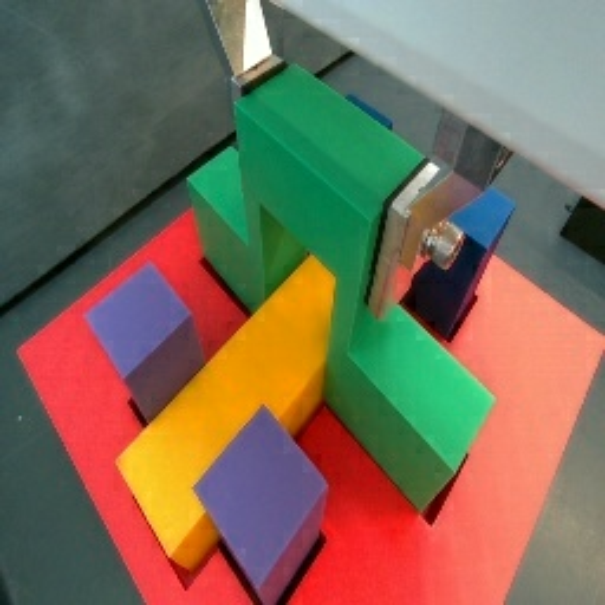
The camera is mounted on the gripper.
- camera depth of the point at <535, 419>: 0.18 metres
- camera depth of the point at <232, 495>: 0.11 metres
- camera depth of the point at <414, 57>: 0.07 metres
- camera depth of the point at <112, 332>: 0.14 metres
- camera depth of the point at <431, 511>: 0.18 metres
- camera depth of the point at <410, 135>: 0.38 metres
